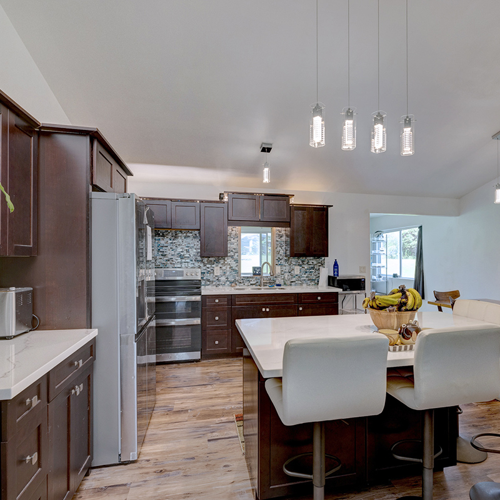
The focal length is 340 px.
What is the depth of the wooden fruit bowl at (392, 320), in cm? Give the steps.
Opposite edges: (367, 309), (417, 311)
Real span ≈ 29.3 cm
Span in the image = √((417 - 367)² + (311 - 309)²) = 50 px
Distance = focal length · real span / span in the image = 340 · 29.3 / 50 = 199.2 cm
